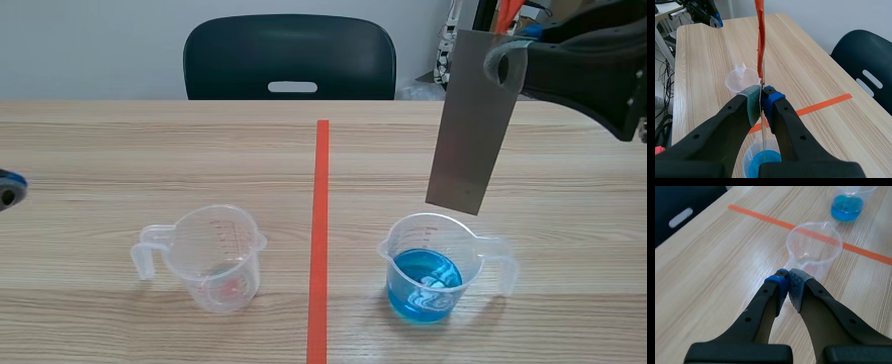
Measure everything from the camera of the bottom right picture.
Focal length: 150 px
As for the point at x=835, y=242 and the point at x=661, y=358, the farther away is the point at x=835, y=242.
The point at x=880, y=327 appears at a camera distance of 251 mm.
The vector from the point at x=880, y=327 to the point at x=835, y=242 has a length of 206 mm.
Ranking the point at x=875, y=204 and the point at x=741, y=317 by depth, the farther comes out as the point at x=875, y=204.
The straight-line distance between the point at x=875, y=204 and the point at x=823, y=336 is 503 mm.
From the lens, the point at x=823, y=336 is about 77 mm away.
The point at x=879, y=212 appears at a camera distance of 405 mm.
